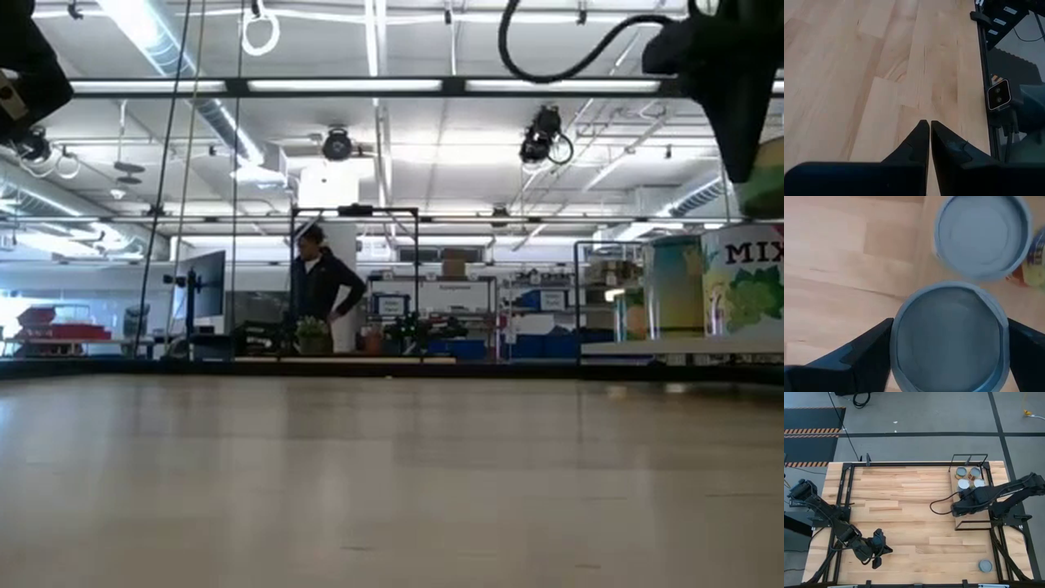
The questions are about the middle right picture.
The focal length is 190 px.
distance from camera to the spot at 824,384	4.7 centimeters
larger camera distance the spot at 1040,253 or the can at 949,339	the spot at 1040,253
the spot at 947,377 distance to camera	9.7 centimeters
